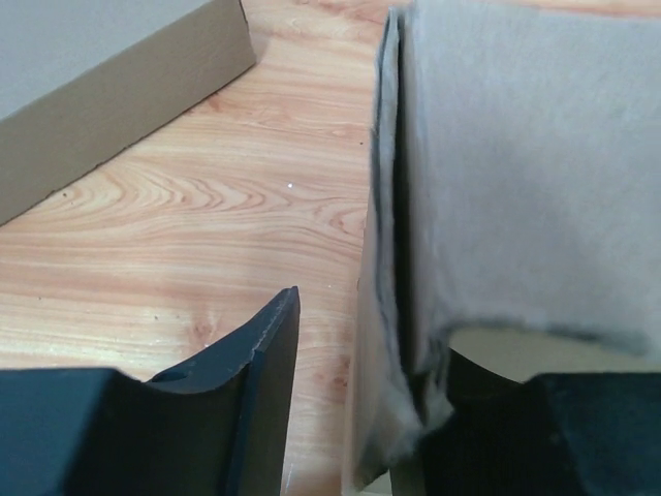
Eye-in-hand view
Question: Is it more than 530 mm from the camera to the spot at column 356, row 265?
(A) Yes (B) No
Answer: (B)

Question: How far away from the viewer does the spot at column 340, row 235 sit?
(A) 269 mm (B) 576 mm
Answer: (A)

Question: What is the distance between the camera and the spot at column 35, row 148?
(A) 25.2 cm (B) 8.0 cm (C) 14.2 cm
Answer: (A)

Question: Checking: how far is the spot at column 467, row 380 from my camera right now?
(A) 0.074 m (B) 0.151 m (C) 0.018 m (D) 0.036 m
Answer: (A)

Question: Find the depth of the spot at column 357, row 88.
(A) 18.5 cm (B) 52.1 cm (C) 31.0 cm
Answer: (C)

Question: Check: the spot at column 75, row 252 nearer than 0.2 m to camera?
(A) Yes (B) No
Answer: (B)

